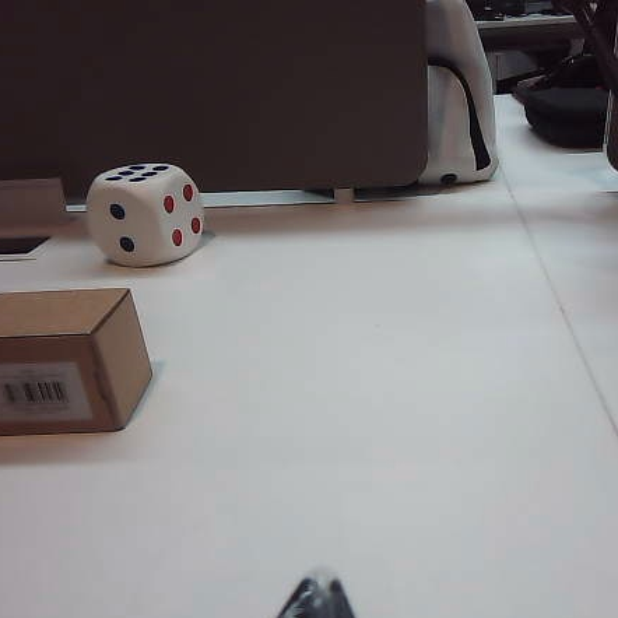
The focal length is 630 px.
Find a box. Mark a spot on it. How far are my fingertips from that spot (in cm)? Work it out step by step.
Where the fingertips would meet: at (320, 581), depth ≈ 9.6 cm
Box: at (44, 362), depth ≈ 36.5 cm
Forward = object depth − fingertip depth = 36.5 − 9.6 = 26.9 cm
Right of the fingertips ≈ -18.3 cm
Down from the fingertips ≈ -2.0 cm
Straight-line distance = √(forward² + right² + down²) = √(26.9² + (-18.3)² + (-2.0)²) = 32.6 cm
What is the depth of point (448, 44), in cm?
72.1
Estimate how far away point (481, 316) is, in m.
0.492
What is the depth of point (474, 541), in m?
0.296
